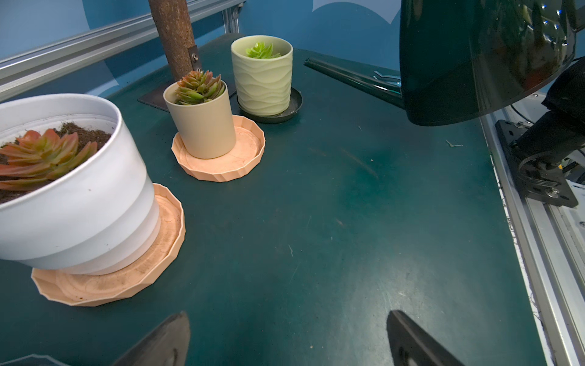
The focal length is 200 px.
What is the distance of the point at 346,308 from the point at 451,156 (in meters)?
0.32

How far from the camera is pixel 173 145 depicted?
0.994ft

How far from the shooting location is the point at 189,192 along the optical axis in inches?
11.23

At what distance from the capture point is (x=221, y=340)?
18.9cm

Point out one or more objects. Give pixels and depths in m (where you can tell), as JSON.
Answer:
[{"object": "dark green watering can", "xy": [474, 57]}, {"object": "pale green pot", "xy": [263, 79], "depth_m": 0.336}]

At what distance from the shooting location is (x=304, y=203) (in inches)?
11.20

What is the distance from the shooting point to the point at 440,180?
0.32 metres

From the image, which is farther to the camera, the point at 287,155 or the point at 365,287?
the point at 287,155

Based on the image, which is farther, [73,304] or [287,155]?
[287,155]

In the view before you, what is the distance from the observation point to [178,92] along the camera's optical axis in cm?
26.6

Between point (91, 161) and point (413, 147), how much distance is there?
42.8 centimetres

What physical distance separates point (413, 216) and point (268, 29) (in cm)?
65.3

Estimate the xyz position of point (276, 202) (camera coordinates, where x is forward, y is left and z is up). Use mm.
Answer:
(283, 18, -11)

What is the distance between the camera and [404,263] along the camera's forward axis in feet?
0.79

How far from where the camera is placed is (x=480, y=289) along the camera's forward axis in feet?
0.75

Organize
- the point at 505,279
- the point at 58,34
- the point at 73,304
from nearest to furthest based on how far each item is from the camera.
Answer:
the point at 73,304
the point at 505,279
the point at 58,34

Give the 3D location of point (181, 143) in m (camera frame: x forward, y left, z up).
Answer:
(0.323, 0.170, 0.076)

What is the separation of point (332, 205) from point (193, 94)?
0.742 feet
